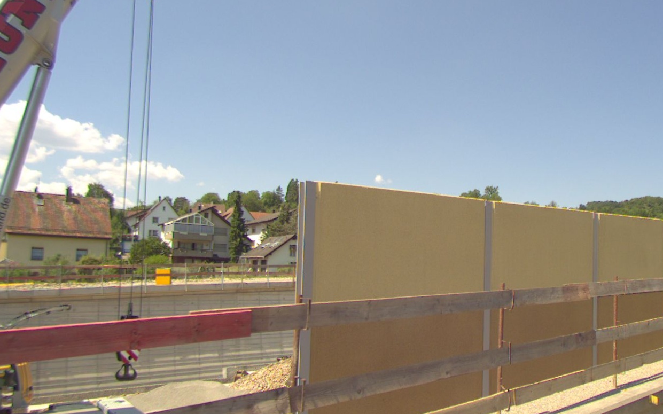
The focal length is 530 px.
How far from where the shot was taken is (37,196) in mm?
59957

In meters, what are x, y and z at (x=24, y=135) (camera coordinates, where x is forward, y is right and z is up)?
(12.49, -6.56, 1.45)

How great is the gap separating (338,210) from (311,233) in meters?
0.73

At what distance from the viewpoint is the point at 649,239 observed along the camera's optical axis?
55.5 ft

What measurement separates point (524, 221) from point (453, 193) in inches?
106

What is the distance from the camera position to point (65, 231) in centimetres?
5767

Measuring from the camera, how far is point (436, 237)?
1146 cm

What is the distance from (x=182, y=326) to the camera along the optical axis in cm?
2962

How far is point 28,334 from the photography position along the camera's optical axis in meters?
25.9

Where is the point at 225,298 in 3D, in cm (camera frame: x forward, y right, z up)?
(3128, -599, -511)

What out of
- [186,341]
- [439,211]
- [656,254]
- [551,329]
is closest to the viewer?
[439,211]

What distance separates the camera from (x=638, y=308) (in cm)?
1621

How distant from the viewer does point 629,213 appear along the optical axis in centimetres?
1627

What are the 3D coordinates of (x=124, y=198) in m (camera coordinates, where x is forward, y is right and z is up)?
(13.55, -4.93, 0.16)

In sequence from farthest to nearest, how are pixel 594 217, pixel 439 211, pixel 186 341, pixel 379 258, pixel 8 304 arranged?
1. pixel 186 341
2. pixel 8 304
3. pixel 594 217
4. pixel 439 211
5. pixel 379 258

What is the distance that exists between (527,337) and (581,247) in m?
3.45

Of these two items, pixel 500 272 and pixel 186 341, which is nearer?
pixel 500 272

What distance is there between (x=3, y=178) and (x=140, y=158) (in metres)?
2.81

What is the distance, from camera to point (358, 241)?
10.3 metres

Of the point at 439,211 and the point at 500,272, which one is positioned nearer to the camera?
the point at 439,211

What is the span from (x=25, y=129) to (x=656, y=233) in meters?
18.6

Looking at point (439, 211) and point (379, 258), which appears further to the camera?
point (439, 211)

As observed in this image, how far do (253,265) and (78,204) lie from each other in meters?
37.0
